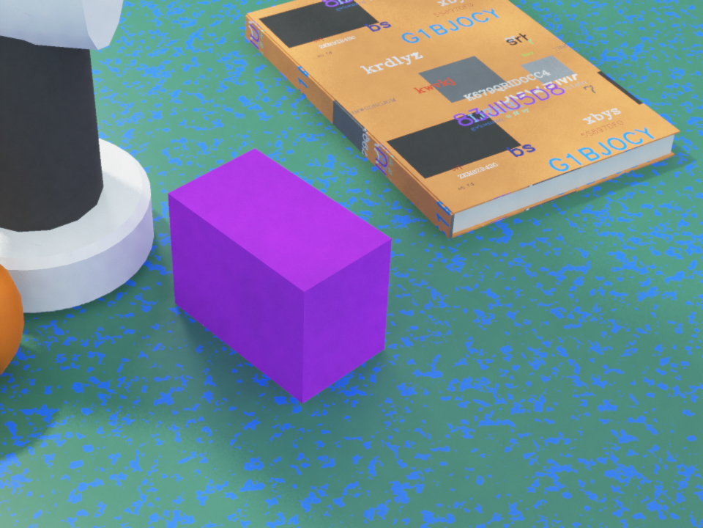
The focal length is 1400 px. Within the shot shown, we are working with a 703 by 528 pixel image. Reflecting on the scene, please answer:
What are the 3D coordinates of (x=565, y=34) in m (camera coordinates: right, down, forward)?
(0.138, -0.148, 0.901)

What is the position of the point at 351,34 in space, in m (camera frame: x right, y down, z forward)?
(0.000, -0.141, 0.858)

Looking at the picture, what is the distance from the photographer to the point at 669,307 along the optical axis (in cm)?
70.2

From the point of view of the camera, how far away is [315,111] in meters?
0.824

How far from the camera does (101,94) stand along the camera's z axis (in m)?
0.830

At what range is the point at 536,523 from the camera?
59.4 centimetres

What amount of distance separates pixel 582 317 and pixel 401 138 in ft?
0.503

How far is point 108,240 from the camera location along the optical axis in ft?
2.215

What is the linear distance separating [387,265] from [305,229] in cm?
4.1

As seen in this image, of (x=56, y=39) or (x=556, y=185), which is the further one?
(x=556, y=185)

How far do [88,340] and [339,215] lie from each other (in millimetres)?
137

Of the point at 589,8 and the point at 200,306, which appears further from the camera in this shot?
the point at 589,8

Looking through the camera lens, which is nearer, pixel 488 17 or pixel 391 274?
pixel 391 274

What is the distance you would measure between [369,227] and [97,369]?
145 millimetres

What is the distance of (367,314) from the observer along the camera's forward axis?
645mm

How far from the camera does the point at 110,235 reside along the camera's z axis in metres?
0.676

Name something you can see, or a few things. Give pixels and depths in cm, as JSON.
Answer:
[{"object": "book", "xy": [461, 102], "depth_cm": 80.6}]

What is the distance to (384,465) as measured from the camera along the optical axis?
61.6 cm
